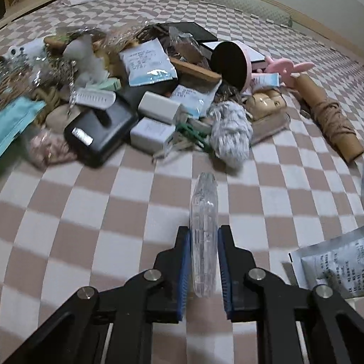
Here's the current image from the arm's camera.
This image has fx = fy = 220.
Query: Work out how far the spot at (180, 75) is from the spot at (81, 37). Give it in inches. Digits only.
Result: 6.3
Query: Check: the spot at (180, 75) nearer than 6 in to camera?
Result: no
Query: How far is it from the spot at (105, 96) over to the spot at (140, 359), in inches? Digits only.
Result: 8.9
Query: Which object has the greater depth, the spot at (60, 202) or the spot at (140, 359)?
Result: spot at (60, 202)
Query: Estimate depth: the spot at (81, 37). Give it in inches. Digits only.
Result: 7.9
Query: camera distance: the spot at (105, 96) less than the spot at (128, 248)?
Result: no
